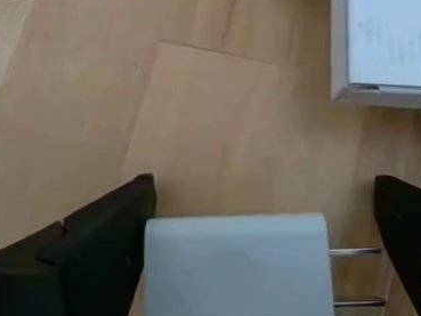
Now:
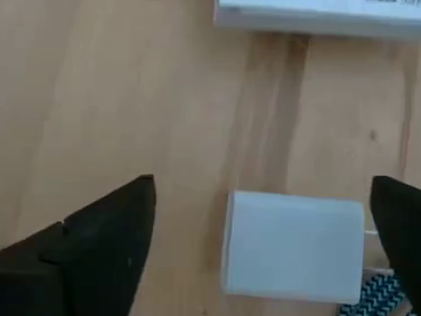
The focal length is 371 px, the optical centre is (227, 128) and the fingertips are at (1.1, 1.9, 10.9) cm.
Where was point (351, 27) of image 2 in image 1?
out of view
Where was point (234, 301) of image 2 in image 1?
out of view
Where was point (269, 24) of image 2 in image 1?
[416, 103]
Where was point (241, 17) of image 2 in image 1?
[377, 95]
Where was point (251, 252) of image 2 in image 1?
out of view
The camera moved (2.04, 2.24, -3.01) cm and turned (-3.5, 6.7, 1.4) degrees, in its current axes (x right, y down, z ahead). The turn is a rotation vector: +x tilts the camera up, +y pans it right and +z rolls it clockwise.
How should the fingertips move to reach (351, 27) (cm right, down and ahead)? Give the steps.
Match in image 1: out of view, so can't triangulate
Depth by eye ≈ 12.8 cm
Right of the camera = (x - centre x) * depth / focal length = (351 - 227) * 12.8 / 371 = 4.3 cm
Down from the camera = (y - centre y) * depth / focal length = (27 - 128) * 12.8 / 371 = -3.5 cm
Offset = (right, down, depth) - fingertips = (4.3, -3.5, 12.8) - (1.1, 1.9, 10.9) = (3.2, -5.4, 1.9) cm
Between the fingers? no
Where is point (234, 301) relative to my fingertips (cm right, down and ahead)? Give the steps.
Match in image 1: out of view, so can't triangulate
Depth by eye ≈ 13.6 cm
Right of the camera = (x - centre x) * depth / focal length = (234 - 227) * 13.6 / 371 = 0.3 cm
Down from the camera = (y - centre y) * depth / focal length = (301 - 128) * 13.6 / 371 = 6.3 cm
Offset = (right, down, depth) - fingertips = (0.3, 6.3, 13.6) - (1.1, 1.9, 10.9) = (-0.8, 4.4, 2.7) cm
Between the fingers? no
